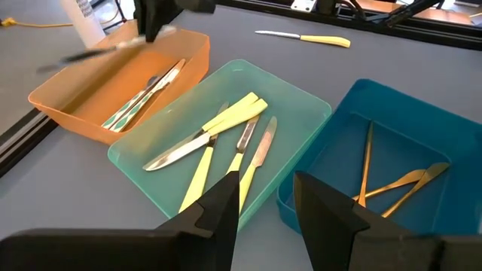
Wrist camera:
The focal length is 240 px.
For it to be horizontally centred in the picture, the dark blue tray at pixel x=424, y=135 would have to travel to the left.
Carrying the teal tray at pixel x=302, y=112 to the dark blue tray at pixel x=424, y=135 means a horizontal move to the right in the frame.
